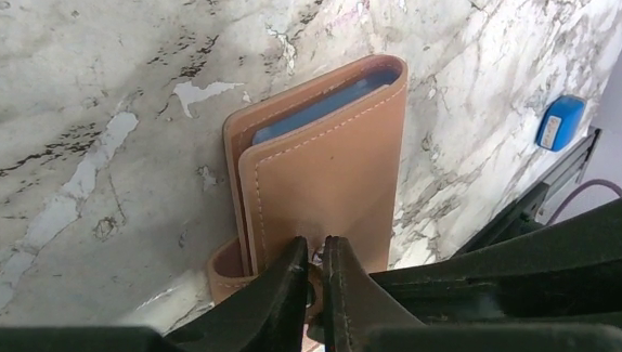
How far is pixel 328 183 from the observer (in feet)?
0.49

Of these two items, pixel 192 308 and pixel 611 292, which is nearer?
pixel 611 292

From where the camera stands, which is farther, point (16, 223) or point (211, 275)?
point (211, 275)

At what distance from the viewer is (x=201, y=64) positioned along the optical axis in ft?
0.39

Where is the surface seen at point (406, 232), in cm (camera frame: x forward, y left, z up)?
(26.8, -5.6, -3.3)

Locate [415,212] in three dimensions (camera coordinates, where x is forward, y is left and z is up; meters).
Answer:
(0.265, -0.060, -0.021)

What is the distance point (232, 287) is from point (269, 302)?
5.4 cm

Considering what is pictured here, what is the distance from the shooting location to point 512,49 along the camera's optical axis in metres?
0.28

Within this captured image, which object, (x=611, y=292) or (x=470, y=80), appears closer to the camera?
(x=611, y=292)

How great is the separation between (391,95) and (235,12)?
2.38 inches

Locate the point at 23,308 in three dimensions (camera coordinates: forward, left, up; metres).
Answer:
(0.109, 0.065, -0.030)

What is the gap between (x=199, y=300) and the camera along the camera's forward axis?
154mm

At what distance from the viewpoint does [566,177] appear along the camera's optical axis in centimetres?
60.6

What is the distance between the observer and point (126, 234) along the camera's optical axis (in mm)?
122

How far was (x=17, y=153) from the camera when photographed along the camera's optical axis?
9.5cm

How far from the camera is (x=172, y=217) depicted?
0.13 metres

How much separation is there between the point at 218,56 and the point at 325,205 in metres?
0.06

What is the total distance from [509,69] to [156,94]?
243 millimetres

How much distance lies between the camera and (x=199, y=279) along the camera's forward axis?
0.492 feet

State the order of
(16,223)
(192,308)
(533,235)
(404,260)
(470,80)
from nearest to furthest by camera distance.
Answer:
(16,223), (533,235), (192,308), (470,80), (404,260)

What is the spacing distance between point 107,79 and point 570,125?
40.9cm

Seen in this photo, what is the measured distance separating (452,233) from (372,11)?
0.713 ft

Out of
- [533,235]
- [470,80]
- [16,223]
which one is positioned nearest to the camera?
[16,223]
